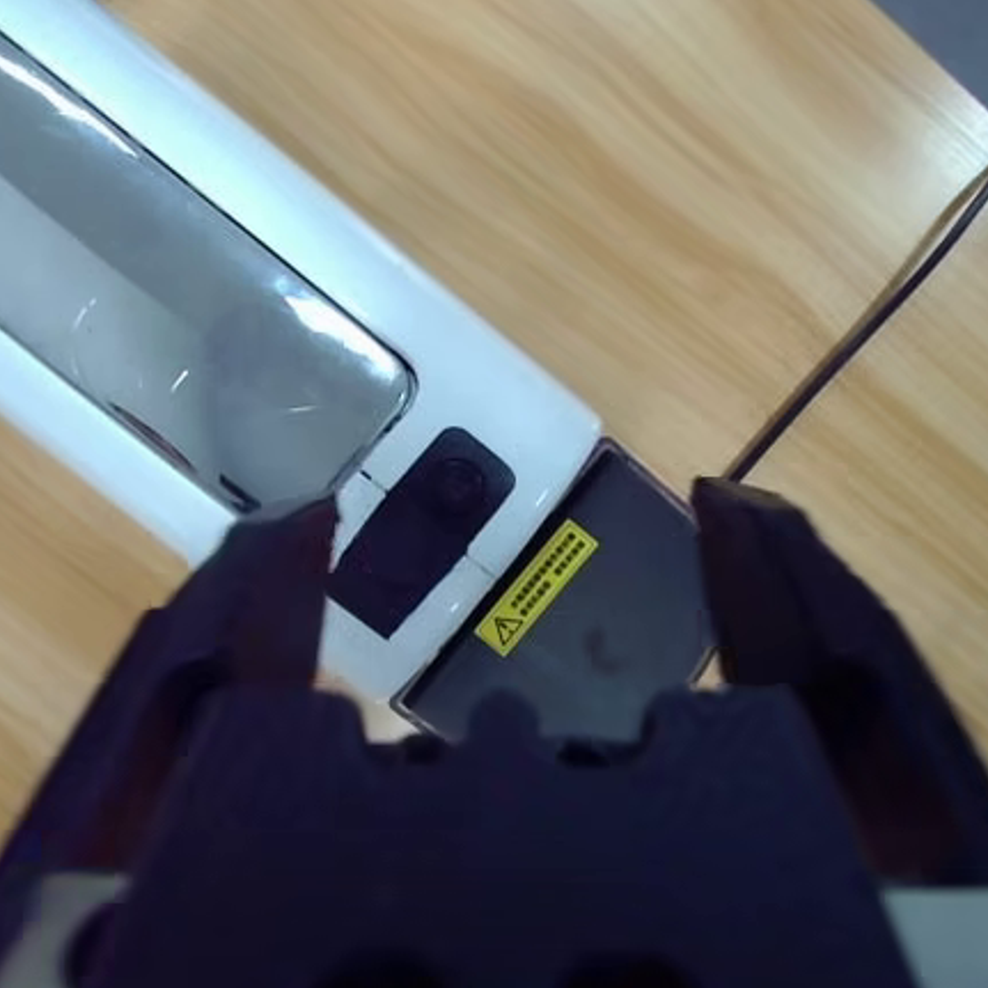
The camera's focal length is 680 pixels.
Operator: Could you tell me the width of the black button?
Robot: About 2 cm.
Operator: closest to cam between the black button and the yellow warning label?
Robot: The black button.
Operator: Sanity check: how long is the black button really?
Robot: About 5 cm.
